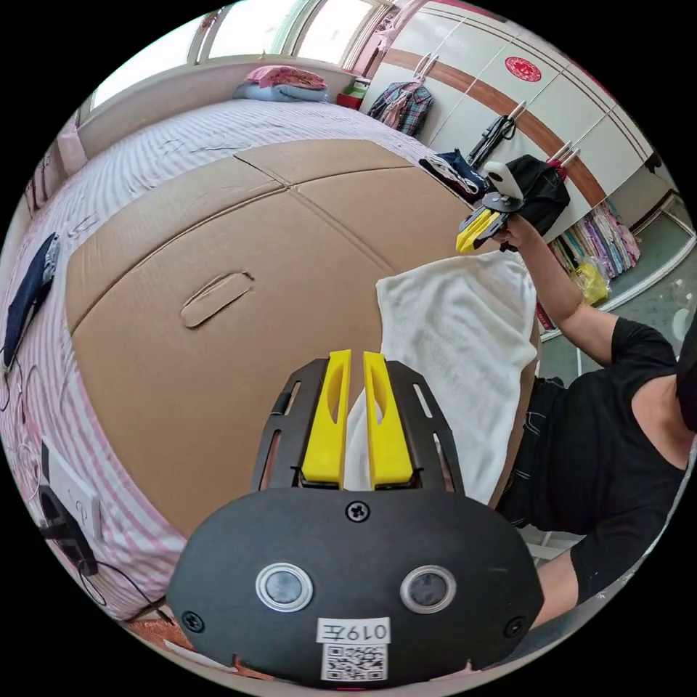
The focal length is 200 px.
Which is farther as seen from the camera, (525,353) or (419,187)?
(419,187)

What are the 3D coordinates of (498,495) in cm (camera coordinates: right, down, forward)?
(37.8, 36.5, 36.7)

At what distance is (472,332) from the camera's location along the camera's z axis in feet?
1.484

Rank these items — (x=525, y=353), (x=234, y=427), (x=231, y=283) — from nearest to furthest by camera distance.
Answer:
1. (x=234, y=427)
2. (x=231, y=283)
3. (x=525, y=353)

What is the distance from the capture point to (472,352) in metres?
0.431

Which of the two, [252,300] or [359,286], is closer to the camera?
[252,300]

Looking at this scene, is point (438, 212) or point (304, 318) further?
point (438, 212)

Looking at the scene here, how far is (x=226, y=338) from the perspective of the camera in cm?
29.2

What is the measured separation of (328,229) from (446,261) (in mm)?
321

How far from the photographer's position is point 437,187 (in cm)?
78.8

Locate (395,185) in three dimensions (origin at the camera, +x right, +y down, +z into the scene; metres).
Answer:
(0.173, -0.651, 0.628)

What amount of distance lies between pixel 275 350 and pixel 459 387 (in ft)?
1.184

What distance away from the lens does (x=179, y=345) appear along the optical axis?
0.263 metres

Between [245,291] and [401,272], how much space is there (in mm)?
342

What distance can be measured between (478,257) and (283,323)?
688 millimetres

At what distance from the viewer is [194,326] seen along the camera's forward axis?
27.6cm

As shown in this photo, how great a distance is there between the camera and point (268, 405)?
0.931 feet

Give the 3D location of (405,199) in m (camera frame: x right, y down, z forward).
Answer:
(0.199, -0.559, 0.607)

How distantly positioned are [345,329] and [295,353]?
0.323 feet

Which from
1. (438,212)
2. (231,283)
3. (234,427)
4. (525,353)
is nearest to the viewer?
(234,427)

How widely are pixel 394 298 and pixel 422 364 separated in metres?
0.140

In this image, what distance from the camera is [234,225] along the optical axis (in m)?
0.357

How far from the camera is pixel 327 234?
0.423m
